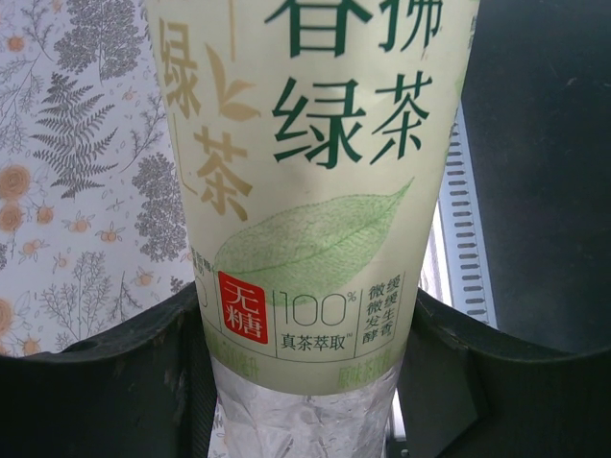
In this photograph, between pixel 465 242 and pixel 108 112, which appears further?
pixel 108 112

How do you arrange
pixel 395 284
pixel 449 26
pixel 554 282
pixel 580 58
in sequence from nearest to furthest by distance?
pixel 449 26 < pixel 395 284 < pixel 554 282 < pixel 580 58

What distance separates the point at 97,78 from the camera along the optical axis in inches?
17.09

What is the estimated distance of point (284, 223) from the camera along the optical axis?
6.7 centimetres

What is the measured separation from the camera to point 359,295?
0.078 meters

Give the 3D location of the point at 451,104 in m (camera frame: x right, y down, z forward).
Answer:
(0.027, -0.023, 0.069)

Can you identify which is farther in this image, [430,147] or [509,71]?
[509,71]

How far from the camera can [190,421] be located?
0.316 feet

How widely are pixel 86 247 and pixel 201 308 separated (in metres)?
0.364

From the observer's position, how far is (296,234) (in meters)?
0.068

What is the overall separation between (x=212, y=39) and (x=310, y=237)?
0.035m

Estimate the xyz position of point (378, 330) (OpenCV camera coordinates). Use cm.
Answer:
(1.7, 2.4, 8.7)

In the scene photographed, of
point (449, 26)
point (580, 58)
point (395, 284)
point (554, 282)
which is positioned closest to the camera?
point (449, 26)

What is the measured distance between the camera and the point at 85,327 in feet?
1.249

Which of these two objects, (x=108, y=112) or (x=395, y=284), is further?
(x=108, y=112)

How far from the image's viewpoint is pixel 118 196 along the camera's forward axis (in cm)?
40.6

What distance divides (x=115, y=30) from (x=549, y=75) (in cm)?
50.4

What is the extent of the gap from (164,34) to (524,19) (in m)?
0.506

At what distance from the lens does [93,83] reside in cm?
43.3

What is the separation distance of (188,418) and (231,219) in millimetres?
58

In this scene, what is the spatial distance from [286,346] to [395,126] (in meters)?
0.051

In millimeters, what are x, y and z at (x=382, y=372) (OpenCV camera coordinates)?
(20, 37, 97)

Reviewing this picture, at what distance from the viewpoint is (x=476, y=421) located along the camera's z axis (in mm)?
71
